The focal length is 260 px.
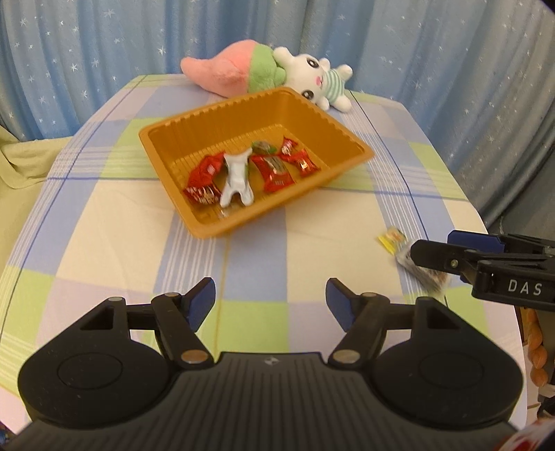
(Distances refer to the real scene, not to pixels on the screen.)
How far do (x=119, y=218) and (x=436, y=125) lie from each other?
3.422 ft

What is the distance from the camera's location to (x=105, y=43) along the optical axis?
1.777ft

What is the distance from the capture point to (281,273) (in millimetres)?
290

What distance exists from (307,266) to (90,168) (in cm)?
38.3

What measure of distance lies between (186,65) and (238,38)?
24.8 centimetres

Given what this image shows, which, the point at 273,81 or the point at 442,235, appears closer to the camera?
the point at 442,235

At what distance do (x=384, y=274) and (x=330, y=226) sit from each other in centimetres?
9.7

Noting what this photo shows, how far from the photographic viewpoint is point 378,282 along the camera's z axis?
0.29 metres

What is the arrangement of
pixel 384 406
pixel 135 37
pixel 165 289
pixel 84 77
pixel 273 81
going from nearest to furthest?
pixel 384 406
pixel 165 289
pixel 273 81
pixel 135 37
pixel 84 77

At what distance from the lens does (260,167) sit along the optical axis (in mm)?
361

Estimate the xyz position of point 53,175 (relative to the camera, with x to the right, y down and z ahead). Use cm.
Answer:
(-39.2, -8.0, 34.0)

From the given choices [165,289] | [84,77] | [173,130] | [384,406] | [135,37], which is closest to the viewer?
[384,406]

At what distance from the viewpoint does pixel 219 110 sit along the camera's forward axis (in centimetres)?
37.5

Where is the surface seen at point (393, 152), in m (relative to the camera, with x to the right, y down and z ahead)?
(0.245, -0.135, 0.466)

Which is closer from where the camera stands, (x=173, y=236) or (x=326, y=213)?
(x=173, y=236)

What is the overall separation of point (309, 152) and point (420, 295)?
11.12 inches

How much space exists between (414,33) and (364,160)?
1.804 ft

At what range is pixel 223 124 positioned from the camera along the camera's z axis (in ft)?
1.29

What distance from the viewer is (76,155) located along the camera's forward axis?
373 millimetres

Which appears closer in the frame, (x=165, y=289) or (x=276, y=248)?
(x=165, y=289)

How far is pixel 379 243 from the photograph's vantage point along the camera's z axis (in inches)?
13.00

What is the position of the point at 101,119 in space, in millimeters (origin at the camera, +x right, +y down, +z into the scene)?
(-373, -220, 448)

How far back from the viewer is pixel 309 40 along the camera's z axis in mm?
582
